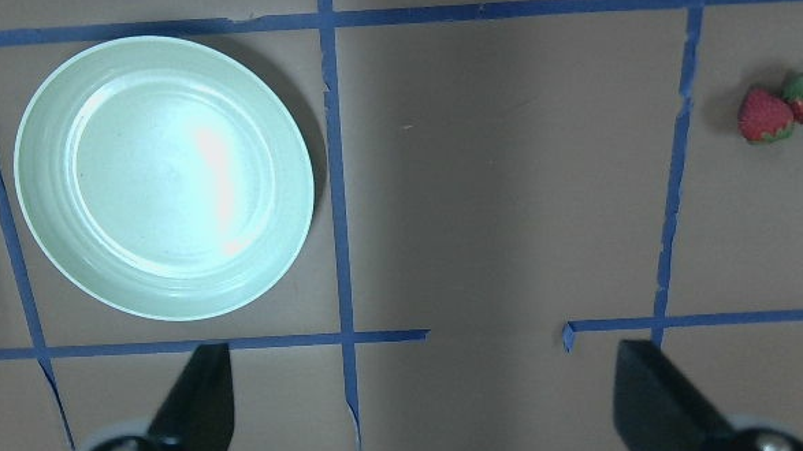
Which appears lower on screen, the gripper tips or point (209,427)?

point (209,427)

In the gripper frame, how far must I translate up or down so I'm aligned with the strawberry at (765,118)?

0.039 meters up

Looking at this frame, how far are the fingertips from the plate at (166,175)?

0.326 meters

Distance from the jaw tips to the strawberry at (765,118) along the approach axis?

0.270 meters

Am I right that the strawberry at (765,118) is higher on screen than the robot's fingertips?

yes

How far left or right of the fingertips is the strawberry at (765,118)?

0.233 meters to the right

